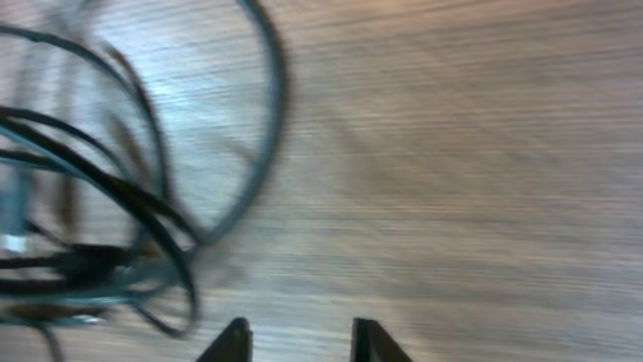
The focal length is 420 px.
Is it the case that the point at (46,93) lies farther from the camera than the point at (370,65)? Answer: Yep
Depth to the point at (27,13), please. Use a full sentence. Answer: In camera coordinates, the point at (27,13) has a depth of 6.4 inches.
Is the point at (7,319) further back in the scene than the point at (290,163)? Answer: Yep
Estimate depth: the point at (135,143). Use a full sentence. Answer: The point at (135,143) appears at a camera distance of 6.1 inches.
